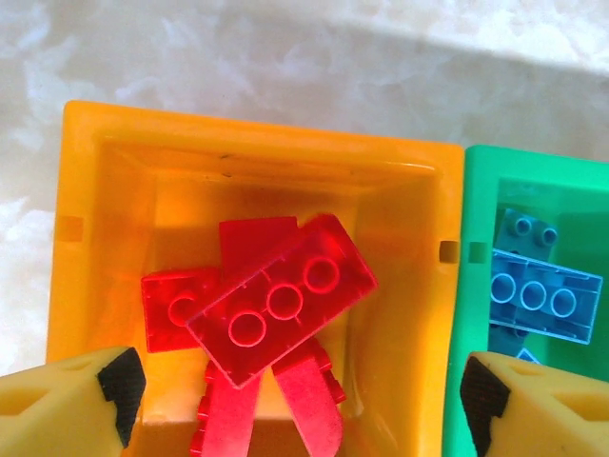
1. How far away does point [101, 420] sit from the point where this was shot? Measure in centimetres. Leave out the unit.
7.8
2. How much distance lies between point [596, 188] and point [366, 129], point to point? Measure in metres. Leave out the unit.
0.102
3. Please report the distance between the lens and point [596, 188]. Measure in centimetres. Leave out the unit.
12.9
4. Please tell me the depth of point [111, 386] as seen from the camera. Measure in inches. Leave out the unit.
3.2
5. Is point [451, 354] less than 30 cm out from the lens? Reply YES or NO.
YES
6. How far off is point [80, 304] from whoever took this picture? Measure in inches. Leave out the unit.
4.0
